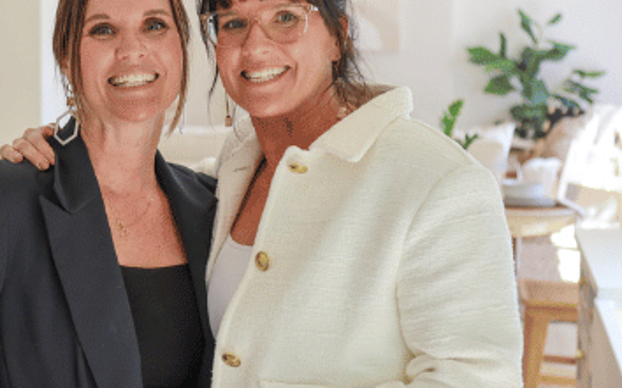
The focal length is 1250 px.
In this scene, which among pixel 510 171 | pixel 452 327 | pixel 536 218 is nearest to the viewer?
pixel 452 327

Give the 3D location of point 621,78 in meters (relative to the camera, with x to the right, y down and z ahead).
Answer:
(2.25, -0.85, 9.40)

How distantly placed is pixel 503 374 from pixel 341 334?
0.18 meters

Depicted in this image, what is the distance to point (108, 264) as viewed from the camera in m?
1.47

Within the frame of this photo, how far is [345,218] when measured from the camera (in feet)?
4.64

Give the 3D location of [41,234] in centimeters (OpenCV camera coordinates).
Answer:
(-32, 5, 148)

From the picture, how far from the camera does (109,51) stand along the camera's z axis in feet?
5.03

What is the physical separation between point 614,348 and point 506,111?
22.2ft

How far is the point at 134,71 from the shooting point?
1525 mm

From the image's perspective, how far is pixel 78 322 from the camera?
4.73 ft

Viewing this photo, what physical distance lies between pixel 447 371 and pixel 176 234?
440 millimetres

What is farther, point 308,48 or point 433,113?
point 433,113

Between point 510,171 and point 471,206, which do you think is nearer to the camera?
point 471,206

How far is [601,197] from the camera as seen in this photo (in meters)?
8.02

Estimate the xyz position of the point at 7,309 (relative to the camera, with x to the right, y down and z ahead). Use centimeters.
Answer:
(-36, 14, 146)

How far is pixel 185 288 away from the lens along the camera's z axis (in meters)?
1.57

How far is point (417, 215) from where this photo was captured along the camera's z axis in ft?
4.53

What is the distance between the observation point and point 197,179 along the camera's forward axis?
1.74m

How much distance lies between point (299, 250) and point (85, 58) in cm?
37

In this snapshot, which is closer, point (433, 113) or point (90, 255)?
point (90, 255)

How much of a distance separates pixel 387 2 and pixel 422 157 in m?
8.01

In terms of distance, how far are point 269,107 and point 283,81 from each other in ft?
0.12

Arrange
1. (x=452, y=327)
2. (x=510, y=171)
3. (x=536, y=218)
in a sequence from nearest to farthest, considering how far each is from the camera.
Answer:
(x=452, y=327)
(x=536, y=218)
(x=510, y=171)
